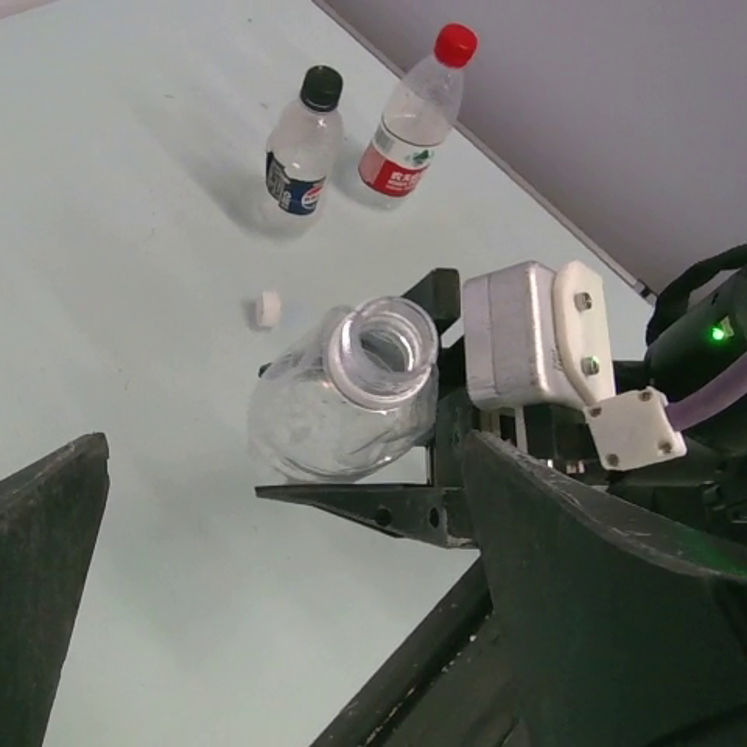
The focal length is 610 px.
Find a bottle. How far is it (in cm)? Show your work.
Pixel: (422, 108)
Edge pixels: (391, 98), (449, 133)
Size in the image = √((449 − 391)² + (133 − 98)²) = 68 px
True size ≈ 6.0 cm
Distance = focal length × true size ÷ size in the image = 610 × 6.0 ÷ 68 = 53.8 cm
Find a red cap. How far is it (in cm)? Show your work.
Pixel: (458, 39)
Edge pixels: (440, 35), (472, 57)
Size in the image = √((472 − 440)² + (57 − 35)²) = 39 px
True size ≈ 3.1 cm
Distance = focal length × true size ÷ size in the image = 610 × 3.1 ÷ 39 = 48.5 cm
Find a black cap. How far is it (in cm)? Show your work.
Pixel: (322, 81)
Edge pixels: (315, 109), (329, 67)
Size in the image = √((329 − 315)² + (109 − 67)²) = 44 px
True size ≈ 3.1 cm
Distance = focal length × true size ÷ size in the image = 610 × 3.1 ÷ 44 = 43.0 cm
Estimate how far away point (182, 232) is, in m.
0.559
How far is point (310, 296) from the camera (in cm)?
55.7
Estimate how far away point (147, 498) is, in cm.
45.3
